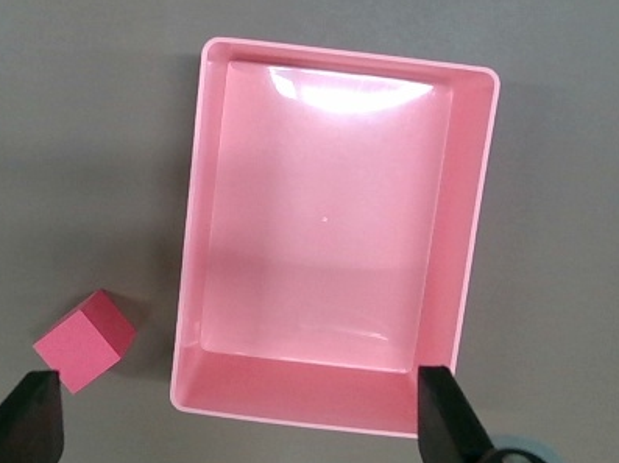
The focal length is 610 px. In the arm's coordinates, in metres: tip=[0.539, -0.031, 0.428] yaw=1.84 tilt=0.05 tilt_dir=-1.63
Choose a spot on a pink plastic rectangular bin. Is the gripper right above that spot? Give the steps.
Pink plastic rectangular bin: at (336, 180)
Going straight down, the gripper lands at: (283, 175)
Error right in the image ≈ 0.050 m
Error up in the image ≈ -0.006 m
Image right, in the arm's axes = (cos(yaw), sin(yaw)) = (cos(1.84), sin(1.84)) = (-0.266, 0.964)
Image up, in the arm's axes = (-sin(yaw), cos(yaw)) = (-0.964, -0.266)
Move = error right * image right + error up * image up = 0.050 * (-0.266, 0.964) + (-0.006) * (-0.964, -0.266) = (-0.008, 0.050) m
New position = tip + move = (0.539, -0.031) + (-0.008, 0.050) = (0.531, 0.019) m
Length of the move = sqrt((-0.008)^2 + 0.050^2) = 0.051 m
Lined up (within 0.02 m)? 0.051 >= 0.02, so no
